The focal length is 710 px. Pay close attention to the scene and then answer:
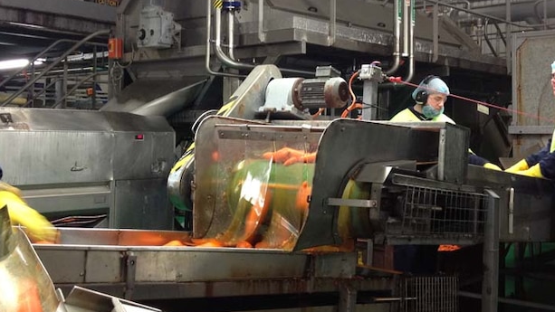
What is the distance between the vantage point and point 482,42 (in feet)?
39.4

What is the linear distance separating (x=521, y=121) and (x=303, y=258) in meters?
4.24

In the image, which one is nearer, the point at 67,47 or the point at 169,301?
the point at 169,301

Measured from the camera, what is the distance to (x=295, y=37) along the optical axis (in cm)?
562

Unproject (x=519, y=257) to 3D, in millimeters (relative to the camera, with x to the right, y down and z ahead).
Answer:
(1708, 716, 5028)

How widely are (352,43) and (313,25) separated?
515 mm

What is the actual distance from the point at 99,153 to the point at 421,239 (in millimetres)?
3343

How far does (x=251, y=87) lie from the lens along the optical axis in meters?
3.61

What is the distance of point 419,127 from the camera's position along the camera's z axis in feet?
9.97

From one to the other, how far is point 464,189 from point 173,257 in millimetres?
1345

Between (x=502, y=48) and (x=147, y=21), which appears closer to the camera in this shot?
(x=147, y=21)

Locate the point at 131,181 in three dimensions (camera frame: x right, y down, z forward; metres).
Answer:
(-1.18, 0.21, 5.75)

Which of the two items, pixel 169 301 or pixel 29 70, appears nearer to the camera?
pixel 169 301

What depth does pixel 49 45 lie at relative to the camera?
8308 mm

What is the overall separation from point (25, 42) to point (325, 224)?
6.58 metres

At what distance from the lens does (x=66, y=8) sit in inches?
280

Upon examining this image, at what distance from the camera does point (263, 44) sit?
5.89m

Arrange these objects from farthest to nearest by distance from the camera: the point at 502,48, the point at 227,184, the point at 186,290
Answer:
the point at 502,48, the point at 227,184, the point at 186,290

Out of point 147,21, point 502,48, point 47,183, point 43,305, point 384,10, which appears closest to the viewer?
point 43,305

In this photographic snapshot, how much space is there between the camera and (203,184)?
129 inches

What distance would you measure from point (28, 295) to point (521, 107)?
5.58 m

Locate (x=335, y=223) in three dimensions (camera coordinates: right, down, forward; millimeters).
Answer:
(219, 257, 2690)

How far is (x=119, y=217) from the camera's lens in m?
5.70
